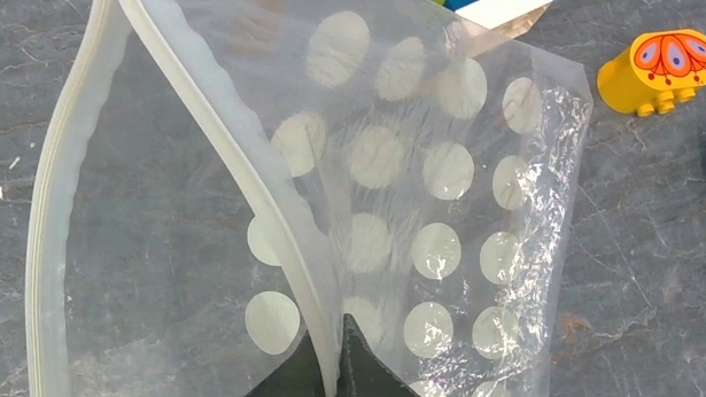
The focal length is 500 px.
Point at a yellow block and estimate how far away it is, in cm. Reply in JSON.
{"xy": [659, 69], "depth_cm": 30.2}
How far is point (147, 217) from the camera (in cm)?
27.1
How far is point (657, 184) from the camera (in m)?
0.33
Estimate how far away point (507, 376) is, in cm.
28.0
